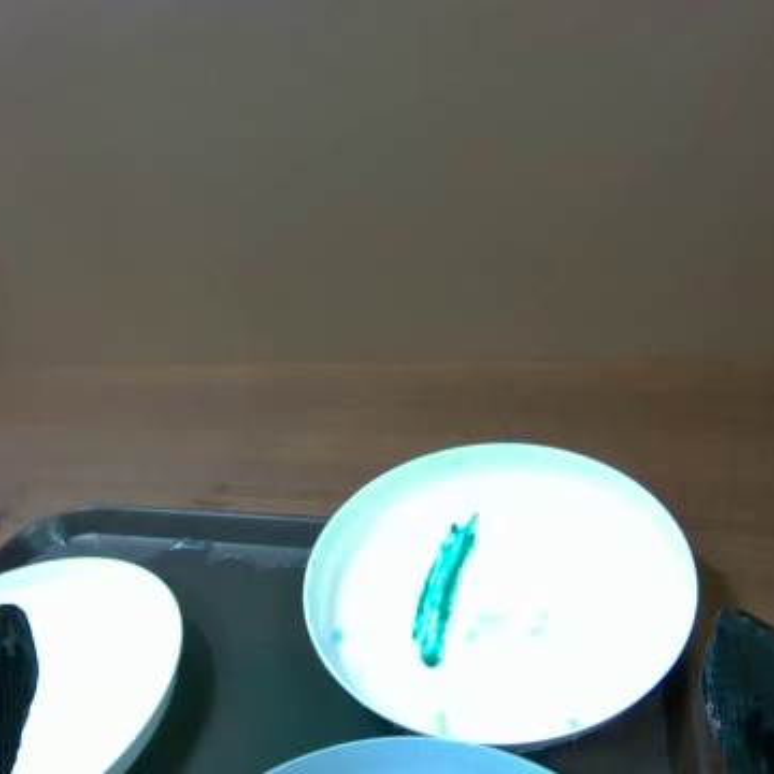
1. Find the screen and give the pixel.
no screen in view
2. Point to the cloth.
not found
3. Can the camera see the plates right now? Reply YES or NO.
YES
